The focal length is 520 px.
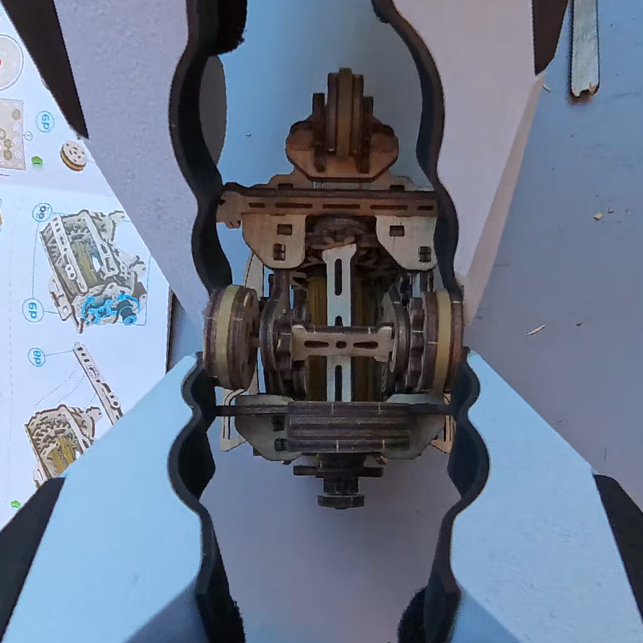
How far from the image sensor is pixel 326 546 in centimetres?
20.2

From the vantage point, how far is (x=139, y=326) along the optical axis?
219 mm

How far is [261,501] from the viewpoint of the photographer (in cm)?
20.8

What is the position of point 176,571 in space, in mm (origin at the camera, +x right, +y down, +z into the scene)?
(-21, 36, 69)

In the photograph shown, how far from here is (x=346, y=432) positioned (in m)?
0.120

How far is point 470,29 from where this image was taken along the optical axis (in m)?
0.104

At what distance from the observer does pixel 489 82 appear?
0.108 meters

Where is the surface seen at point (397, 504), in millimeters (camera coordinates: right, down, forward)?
(31, 75, 198)

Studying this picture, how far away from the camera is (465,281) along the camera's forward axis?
132 millimetres

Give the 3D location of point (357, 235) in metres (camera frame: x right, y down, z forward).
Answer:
(0.011, -0.022, 0.154)

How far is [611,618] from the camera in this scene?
60mm

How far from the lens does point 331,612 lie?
199mm
